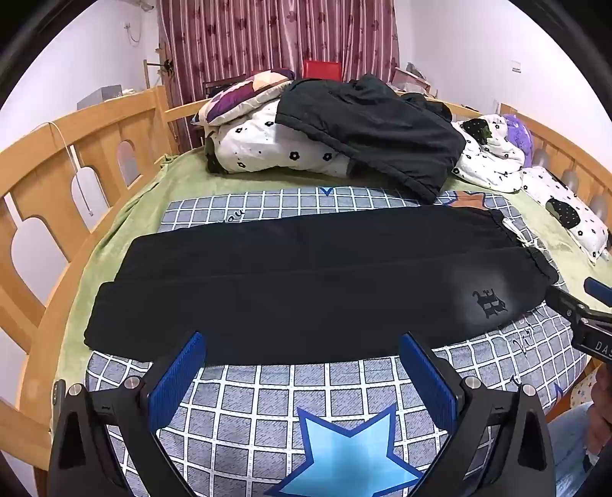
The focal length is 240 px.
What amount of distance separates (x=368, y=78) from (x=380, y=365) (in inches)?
30.25

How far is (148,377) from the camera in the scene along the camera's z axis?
67mm

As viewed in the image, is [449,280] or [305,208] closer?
[449,280]

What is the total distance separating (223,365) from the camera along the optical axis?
10.77 inches

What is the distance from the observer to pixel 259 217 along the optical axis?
1.683 feet

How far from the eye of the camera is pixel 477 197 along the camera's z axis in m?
0.545

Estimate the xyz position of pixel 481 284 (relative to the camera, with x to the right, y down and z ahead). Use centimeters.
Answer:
(30.8, 3.2, 31.9)

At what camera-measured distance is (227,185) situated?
66.0cm

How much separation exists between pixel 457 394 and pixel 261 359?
25.5 cm

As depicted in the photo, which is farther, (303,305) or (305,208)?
(305,208)

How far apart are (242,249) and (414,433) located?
395 millimetres

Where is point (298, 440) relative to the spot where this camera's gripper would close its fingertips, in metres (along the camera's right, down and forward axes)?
(-0.004, 0.153, 0.072)

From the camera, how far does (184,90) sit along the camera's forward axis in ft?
5.266

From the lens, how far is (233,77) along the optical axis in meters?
1.626

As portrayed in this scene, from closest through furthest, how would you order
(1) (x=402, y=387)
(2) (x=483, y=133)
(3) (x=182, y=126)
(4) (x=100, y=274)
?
(1) (x=402, y=387)
(4) (x=100, y=274)
(2) (x=483, y=133)
(3) (x=182, y=126)

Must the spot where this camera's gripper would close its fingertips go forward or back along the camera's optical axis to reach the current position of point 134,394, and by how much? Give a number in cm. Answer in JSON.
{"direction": "back", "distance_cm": 7.3}

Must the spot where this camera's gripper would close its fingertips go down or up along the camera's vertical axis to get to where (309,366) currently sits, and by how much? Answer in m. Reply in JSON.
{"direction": "down", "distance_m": 0.090}

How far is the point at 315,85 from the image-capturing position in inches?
20.98

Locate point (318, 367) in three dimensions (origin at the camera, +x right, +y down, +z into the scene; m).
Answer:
(0.019, 0.126, 0.271)

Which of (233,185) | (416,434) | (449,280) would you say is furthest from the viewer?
(233,185)

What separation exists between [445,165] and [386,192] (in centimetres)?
19.2

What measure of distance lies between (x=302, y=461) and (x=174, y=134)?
126.5 centimetres

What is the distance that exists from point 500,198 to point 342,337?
0.683 meters

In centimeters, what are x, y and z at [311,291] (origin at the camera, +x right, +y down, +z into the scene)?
(1.3, 3.7, 33.6)

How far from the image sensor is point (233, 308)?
1.067 feet

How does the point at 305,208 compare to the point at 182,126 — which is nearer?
the point at 305,208

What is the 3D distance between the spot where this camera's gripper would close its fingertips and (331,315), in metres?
0.187
